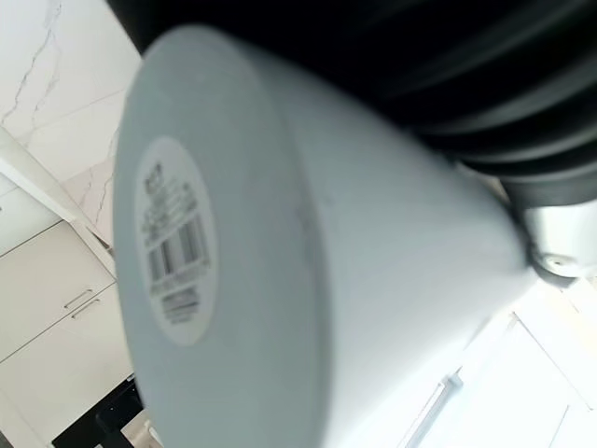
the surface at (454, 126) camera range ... 5.8 centimeters
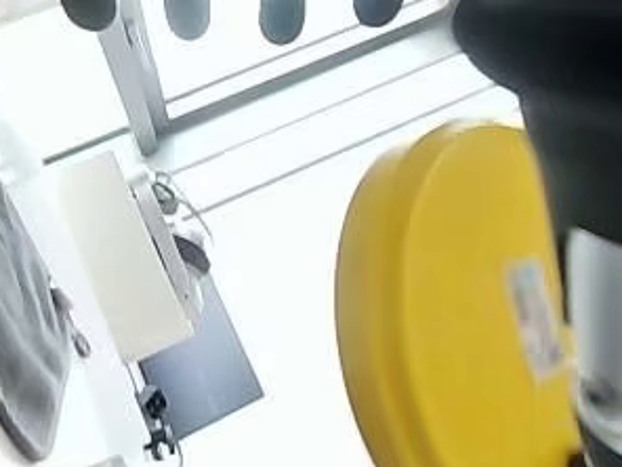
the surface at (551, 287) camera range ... 31.0 centimeters
